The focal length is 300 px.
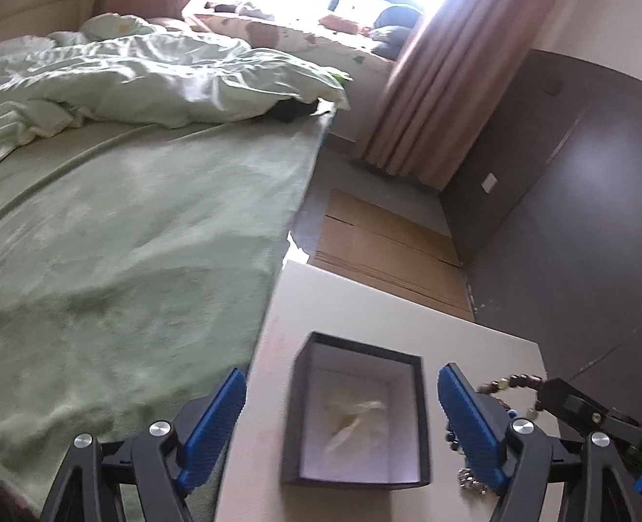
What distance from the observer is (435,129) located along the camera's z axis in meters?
1.46

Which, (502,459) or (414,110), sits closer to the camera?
(502,459)

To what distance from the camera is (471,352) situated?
351 mm

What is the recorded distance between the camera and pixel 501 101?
1292 millimetres

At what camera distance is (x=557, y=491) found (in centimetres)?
20.9

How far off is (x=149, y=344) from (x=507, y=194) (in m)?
1.37

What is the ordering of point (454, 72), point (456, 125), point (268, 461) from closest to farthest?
point (268, 461), point (454, 72), point (456, 125)

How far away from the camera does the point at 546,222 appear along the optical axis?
0.85 m

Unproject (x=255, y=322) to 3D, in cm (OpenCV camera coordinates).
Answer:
(-6.6, 6.1, 29.3)

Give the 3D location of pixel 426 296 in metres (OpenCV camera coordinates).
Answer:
(0.411, 0.133, 1.105)

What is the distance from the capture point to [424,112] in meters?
1.37

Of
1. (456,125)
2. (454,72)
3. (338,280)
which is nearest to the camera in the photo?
(338,280)

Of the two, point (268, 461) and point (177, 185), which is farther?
point (177, 185)

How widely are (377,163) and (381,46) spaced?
72.9 cm

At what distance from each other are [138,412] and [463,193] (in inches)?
66.72

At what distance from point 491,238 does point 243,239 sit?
1.17 metres

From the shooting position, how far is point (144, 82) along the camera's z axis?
0.45 metres

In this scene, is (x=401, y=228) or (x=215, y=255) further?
(x=401, y=228)

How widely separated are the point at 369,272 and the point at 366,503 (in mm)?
932

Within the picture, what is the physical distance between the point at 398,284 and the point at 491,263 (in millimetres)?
432

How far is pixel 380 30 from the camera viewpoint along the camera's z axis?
1345 mm

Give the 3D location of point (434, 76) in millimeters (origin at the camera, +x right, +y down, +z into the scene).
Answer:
(557, -965, 1245)

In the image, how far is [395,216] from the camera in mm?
1452
